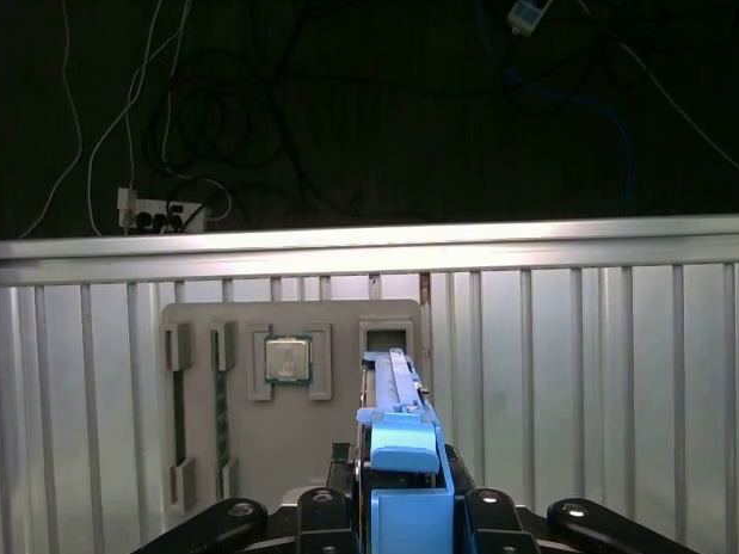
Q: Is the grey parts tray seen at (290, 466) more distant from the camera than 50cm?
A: No
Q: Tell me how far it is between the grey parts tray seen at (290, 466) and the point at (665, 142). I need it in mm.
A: 1243mm
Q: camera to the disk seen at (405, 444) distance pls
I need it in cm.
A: 12.8cm
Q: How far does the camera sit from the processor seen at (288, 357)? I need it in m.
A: 0.361m
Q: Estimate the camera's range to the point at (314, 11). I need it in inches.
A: 47.0in
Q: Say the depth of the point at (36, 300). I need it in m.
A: 0.386m
